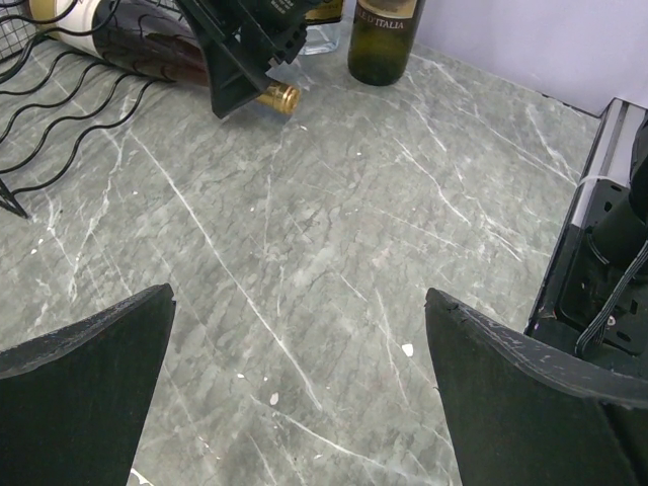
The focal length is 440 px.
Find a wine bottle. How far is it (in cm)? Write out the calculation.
Position in the image: (387, 19)
Edges: (353, 33), (412, 45)
Apparent size = √((412 − 353)² + (45 − 33)²) = 60 px
Real size ≈ 7.0 cm
Distance from the camera = focal length × real size ÷ apparent size = 440 × 7.0 ÷ 60 = 51.3 cm
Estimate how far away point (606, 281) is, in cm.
37.4
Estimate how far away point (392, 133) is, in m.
0.485
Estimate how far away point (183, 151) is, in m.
0.433
